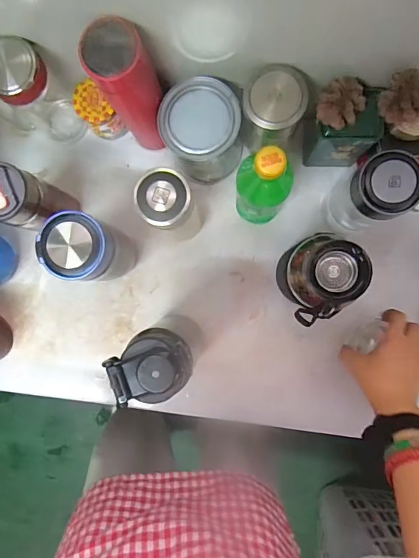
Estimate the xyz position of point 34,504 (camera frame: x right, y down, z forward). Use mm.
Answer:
(-512, 663, 1197)

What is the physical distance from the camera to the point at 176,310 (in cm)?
61.4

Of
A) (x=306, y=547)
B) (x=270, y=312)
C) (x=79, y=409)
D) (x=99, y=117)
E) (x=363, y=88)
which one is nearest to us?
(x=363, y=88)

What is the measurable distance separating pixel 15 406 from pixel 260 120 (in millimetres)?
1055

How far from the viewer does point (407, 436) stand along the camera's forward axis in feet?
1.361

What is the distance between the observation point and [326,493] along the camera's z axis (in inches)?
41.74

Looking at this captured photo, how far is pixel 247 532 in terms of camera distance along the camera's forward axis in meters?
0.523

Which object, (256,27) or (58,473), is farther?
(58,473)

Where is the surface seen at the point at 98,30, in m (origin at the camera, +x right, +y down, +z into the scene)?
(-0.107, -0.240, 0.399)

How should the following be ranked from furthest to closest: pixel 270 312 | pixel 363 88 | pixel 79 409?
pixel 79 409 → pixel 270 312 → pixel 363 88

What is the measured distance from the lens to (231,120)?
497 millimetres

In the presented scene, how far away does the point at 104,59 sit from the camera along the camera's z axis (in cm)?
39.6

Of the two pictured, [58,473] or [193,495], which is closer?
[193,495]

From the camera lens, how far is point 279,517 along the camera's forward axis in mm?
600

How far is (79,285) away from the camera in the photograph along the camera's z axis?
62.0 centimetres

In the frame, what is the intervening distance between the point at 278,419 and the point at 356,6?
52.1 centimetres

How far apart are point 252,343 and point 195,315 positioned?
0.093m

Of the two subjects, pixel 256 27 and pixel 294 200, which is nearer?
pixel 256 27

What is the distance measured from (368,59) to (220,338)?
0.401 meters

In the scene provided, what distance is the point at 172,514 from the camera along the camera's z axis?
0.542 metres

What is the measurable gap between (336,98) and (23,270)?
1.607 ft

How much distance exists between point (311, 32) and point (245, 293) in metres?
0.341

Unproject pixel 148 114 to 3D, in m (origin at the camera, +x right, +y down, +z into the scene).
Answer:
(-0.074, -0.198, 0.500)
